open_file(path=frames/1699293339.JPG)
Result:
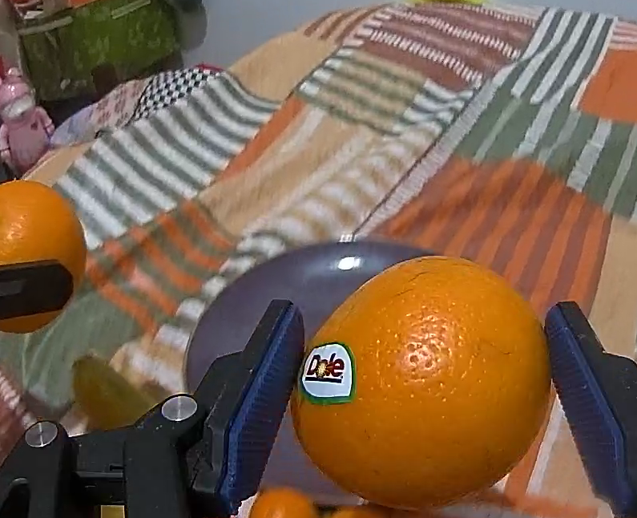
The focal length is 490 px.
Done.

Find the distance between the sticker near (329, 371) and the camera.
The image puts the sticker near (329, 371) at a depth of 101 millimeters.
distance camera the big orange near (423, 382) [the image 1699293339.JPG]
The image puts the big orange near (423, 382) at a depth of 92 millimeters.
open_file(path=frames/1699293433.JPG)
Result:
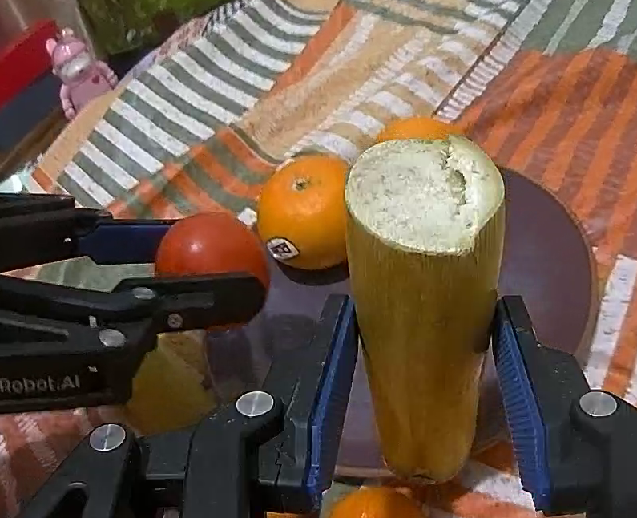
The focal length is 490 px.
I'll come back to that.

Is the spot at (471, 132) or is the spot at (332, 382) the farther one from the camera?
As for the spot at (471, 132) and the spot at (332, 382), the farther away is the spot at (471, 132).
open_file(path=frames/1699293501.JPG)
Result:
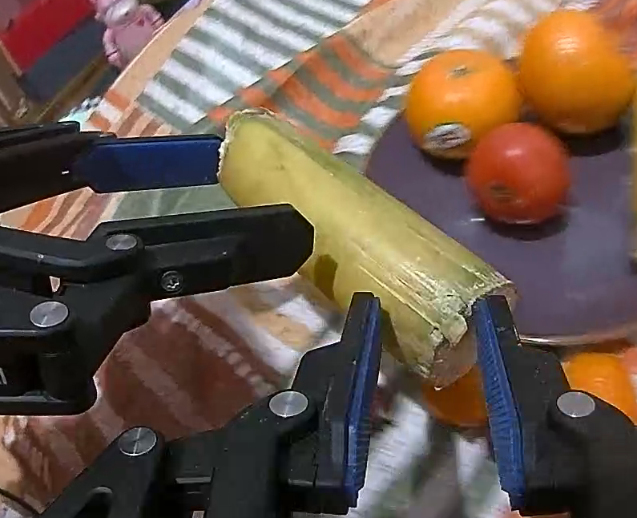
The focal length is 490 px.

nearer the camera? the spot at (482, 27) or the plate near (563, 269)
The nearer to the camera, of the spot at (482, 27) and the plate near (563, 269), is the plate near (563, 269).
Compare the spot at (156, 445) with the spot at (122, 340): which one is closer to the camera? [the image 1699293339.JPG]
Out of the spot at (156, 445) and the spot at (122, 340), closest to the camera is the spot at (156, 445).
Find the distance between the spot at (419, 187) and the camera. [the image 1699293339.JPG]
The camera sees the spot at (419, 187) at a depth of 411 millimeters.
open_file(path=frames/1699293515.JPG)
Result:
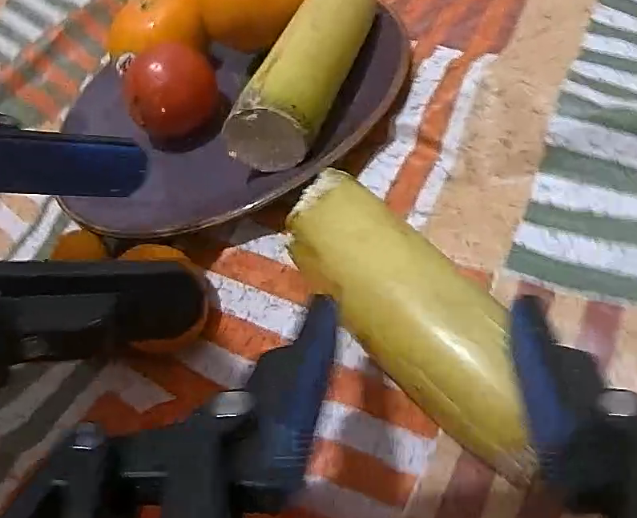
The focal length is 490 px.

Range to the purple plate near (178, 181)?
The purple plate near (178, 181) lies at roughly 216 millimeters from the camera.
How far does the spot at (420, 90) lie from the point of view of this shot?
Looking through the camera, the spot at (420, 90) is about 199 millimeters away.
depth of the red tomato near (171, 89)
From the lens, the red tomato near (171, 89) is about 204 millimeters away.
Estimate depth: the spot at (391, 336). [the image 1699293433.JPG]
Relative to the camera, the spot at (391, 336) sits at a depth of 103 millimeters.
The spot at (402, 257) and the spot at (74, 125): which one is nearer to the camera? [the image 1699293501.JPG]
Looking at the spot at (402, 257) and the spot at (74, 125), the camera sits closer to the spot at (402, 257).
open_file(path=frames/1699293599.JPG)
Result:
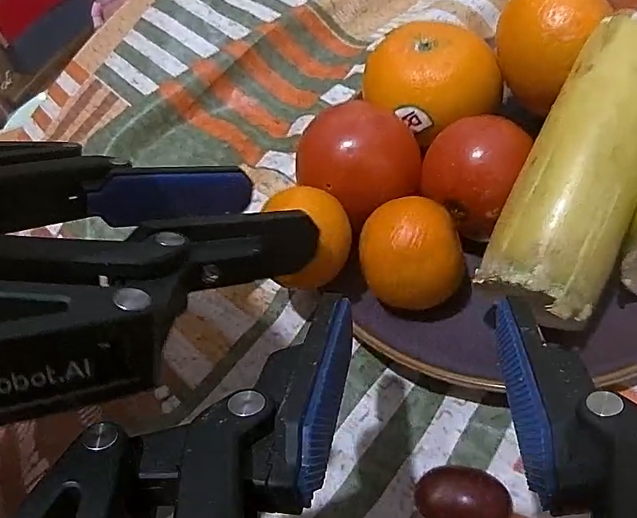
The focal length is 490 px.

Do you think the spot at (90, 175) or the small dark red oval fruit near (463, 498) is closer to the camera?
Looking at the spot at (90, 175) and the small dark red oval fruit near (463, 498), the camera sits closer to the small dark red oval fruit near (463, 498).
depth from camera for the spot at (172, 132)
The spot at (172, 132) lies at roughly 283 millimeters from the camera.
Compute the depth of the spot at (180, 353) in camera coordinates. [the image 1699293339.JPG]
From the lens, the spot at (180, 353) is about 305 millimeters away.
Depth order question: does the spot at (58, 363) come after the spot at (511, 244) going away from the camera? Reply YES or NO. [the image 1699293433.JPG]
NO
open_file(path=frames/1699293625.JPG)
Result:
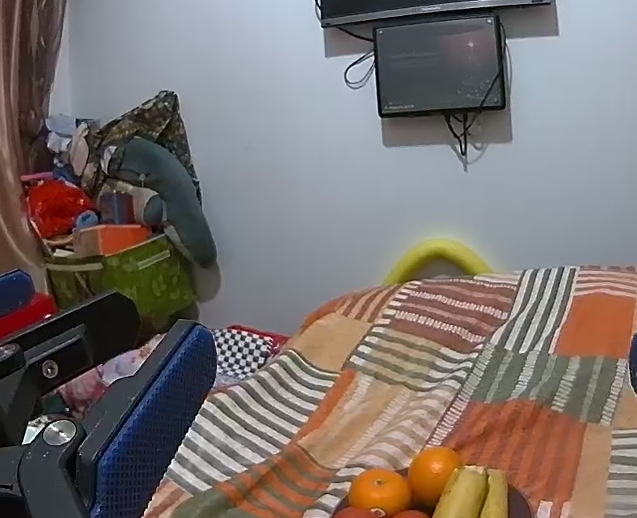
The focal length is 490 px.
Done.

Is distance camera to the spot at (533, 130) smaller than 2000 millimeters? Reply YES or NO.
YES
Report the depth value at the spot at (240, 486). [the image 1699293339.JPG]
Relative to the camera, the spot at (240, 486) sits at a depth of 76 millimeters.
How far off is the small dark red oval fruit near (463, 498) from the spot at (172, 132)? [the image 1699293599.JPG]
Measured in 3D, the distance from the spot at (172, 132) to the small dark red oval fruit near (463, 498) is 248 millimeters.
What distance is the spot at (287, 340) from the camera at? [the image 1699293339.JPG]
The z-distance from the camera to the spot at (287, 340) is 109 millimeters.
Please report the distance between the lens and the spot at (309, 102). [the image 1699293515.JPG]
Relative to the camera, the spot at (309, 102) sits at a depth of 178 millimeters.
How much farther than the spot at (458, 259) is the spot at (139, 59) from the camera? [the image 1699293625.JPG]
Seen from the camera, the spot at (139, 59) lies further off than the spot at (458, 259) by about 310 millimeters.
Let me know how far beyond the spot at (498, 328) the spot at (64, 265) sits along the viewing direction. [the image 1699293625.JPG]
From the camera, the spot at (64, 265) is more distant than the spot at (498, 328) by 898 millimeters.
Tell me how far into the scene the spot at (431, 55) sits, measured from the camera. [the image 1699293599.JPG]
As far as I can tell, the spot at (431, 55) is 185 millimeters from the camera.
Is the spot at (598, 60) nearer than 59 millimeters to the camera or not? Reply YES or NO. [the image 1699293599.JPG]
NO
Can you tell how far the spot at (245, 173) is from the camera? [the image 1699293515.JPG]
From where the picture was taken, the spot at (245, 173) is about 205 millimeters away.
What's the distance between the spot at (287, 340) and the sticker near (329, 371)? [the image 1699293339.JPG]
Straight-line distance, the spot at (287, 340) to the sticker near (329, 371): 13 millimeters.
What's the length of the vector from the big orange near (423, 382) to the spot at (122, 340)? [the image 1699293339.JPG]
Measured in 3D, the distance from the big orange near (423, 382) to the spot at (122, 340) is 279 millimeters.
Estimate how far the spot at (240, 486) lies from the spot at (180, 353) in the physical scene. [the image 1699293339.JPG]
The vector from the spot at (180, 353) to the spot at (240, 486) has a length of 242 millimeters.
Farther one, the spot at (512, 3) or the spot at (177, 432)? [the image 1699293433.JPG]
Given the spot at (512, 3) and the spot at (177, 432), the farther one from the lens is the spot at (512, 3).
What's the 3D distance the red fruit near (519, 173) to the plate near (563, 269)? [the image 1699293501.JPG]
The estimated distance from the plate near (563, 269) to the red fruit near (519, 173) is 46 millimeters.
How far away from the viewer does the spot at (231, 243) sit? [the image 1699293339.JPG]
The image puts the spot at (231, 243) at a depth of 398 millimeters.
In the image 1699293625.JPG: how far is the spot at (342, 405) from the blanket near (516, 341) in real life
The direct distance between the blanket near (516, 341) and the spot at (342, 405) works out to 280 millimeters.
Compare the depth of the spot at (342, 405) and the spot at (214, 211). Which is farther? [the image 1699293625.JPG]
Of the spot at (342, 405) and the spot at (214, 211), the camera is farther from the spot at (214, 211).
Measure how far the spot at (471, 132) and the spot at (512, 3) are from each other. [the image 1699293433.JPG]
Between the spot at (471, 132) and the spot at (512, 3), the distance is 151 millimeters.
